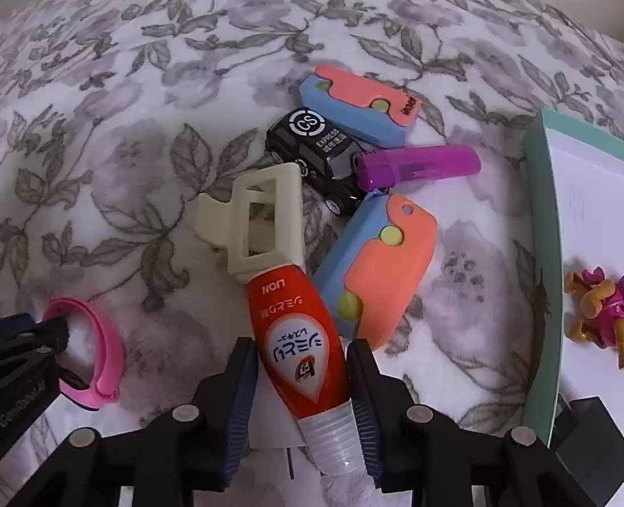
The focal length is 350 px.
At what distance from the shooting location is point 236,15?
262mm

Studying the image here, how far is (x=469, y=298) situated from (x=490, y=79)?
0.179 m

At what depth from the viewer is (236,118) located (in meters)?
0.211

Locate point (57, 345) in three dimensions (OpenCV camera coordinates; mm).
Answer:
(-132, 48, 143)

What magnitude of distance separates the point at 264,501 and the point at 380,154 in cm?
17.2

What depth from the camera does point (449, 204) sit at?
183 millimetres

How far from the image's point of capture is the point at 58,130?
222mm

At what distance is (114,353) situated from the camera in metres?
0.147

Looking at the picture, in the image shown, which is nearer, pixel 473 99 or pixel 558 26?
pixel 473 99

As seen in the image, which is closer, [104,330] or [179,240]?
[104,330]

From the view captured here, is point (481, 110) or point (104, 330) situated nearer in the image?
point (104, 330)

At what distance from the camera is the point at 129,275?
17.3 cm

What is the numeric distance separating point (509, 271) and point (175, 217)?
18.5 centimetres

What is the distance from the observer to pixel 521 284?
16.4 cm

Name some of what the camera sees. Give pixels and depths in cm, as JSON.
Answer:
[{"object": "green-rimmed tray", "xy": [539, 252], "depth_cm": 16.1}, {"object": "small white plug", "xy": [271, 424], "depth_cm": 11.5}, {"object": "cream hair clip", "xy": [268, 218], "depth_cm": 15.4}, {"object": "black toy car", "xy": [321, 150], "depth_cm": 16.7}, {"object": "purple stick", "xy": [416, 164], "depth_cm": 16.9}, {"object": "orange tube", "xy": [292, 309], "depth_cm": 11.7}]

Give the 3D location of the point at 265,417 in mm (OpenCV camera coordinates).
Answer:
(-16, 59, 115)

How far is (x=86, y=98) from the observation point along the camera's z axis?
9.21 inches

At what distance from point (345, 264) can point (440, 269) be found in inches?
2.17
